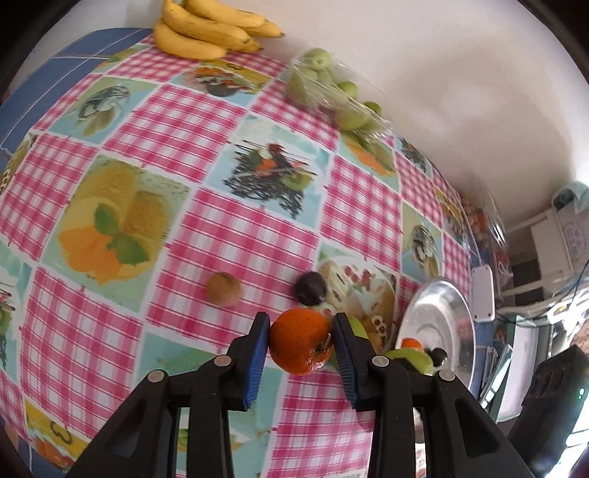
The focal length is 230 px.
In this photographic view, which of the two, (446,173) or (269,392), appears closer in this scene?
(269,392)

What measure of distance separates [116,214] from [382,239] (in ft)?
0.945

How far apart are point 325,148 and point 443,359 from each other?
0.324 meters

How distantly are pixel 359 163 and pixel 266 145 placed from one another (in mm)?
135

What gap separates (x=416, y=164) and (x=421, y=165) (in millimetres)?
20

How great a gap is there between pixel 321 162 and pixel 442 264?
0.853ft

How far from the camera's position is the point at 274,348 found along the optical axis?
0.111 m

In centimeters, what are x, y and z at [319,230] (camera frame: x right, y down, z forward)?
(2.1, -2.9, 22.7)

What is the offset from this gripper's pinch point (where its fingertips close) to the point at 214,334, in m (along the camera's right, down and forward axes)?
(-0.064, 0.022, 0.027)

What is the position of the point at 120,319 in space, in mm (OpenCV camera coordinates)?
(-133, 45, 126)

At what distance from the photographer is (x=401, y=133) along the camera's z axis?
39.4cm

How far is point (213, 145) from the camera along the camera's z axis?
0.647 feet

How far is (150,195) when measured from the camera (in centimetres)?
15.8

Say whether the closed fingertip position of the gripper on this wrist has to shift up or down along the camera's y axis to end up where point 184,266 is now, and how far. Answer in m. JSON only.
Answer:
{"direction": "up", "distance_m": 0.029}

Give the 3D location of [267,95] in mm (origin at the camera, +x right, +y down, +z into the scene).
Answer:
(-43, -228, 252)

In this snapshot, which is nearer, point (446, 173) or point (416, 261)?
point (416, 261)

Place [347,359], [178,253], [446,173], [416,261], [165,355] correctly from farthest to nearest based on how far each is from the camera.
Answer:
[446,173]
[416,261]
[178,253]
[165,355]
[347,359]

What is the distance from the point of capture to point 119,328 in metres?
0.123

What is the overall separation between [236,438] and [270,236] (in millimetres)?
180

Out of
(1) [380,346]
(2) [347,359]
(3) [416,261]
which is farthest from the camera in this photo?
(3) [416,261]

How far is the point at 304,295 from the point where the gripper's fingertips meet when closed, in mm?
53

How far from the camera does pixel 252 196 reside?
203 mm

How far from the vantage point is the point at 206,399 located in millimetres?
56

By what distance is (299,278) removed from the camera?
0.185 m

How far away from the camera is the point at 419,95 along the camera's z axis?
309 mm

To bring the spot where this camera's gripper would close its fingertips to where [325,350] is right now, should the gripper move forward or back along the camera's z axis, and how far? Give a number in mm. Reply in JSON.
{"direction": "back", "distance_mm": 19}

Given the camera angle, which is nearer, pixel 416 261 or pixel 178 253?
pixel 178 253
